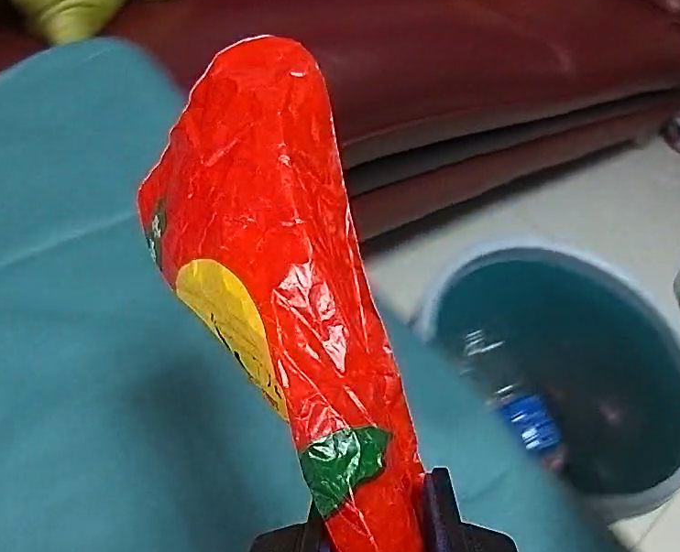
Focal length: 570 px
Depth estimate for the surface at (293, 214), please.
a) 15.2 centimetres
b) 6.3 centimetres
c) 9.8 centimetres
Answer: c)
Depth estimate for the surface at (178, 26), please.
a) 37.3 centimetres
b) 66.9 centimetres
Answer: b)
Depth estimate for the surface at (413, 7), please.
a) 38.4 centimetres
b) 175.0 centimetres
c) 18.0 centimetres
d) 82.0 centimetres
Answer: d)
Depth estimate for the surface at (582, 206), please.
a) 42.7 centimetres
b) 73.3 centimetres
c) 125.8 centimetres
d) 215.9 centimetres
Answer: c)
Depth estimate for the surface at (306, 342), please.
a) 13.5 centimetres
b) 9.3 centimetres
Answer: b)
